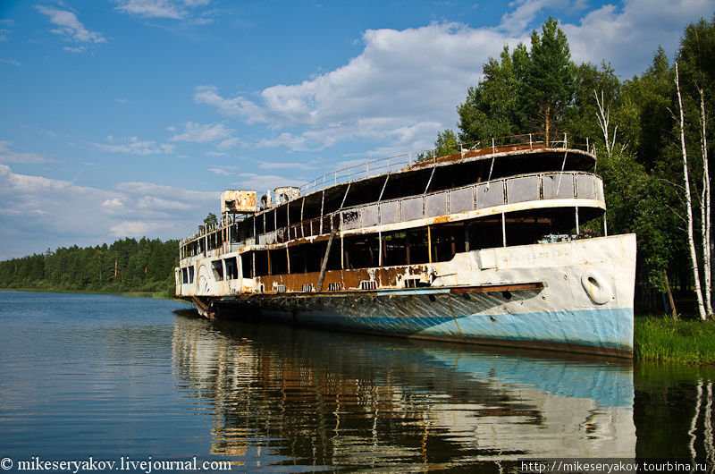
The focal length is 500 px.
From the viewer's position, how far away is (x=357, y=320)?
70.9ft

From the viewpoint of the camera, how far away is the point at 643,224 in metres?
21.2

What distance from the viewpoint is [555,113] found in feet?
136

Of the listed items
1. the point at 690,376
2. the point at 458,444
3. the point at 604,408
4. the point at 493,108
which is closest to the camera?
the point at 458,444

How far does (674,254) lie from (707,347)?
15548 millimetres

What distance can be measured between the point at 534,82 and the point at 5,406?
4144 cm

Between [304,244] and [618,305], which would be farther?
[304,244]

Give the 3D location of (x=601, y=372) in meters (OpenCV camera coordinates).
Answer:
(6.31, 3.50, 12.95)

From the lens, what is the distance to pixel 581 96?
42531 mm

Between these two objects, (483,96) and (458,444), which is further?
(483,96)

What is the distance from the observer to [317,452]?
7379 mm

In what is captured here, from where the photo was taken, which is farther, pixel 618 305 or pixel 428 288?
pixel 428 288

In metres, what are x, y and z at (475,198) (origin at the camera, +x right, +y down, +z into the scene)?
(4.08, -1.34, 17.27)

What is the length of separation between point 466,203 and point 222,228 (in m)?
21.0

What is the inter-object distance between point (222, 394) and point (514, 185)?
36.2ft

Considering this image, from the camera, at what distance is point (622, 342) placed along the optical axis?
1423 centimetres

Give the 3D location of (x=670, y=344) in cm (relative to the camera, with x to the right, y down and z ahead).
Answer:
(941, 323, 1505)

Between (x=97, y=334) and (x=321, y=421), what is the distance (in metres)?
21.5

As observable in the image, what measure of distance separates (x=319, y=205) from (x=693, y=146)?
17.5 m

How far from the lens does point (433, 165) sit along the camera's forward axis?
18719mm

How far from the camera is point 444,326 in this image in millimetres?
18141

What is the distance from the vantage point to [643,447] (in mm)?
7629

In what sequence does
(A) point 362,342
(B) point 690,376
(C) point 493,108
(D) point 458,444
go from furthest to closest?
(C) point 493,108 → (A) point 362,342 → (B) point 690,376 → (D) point 458,444
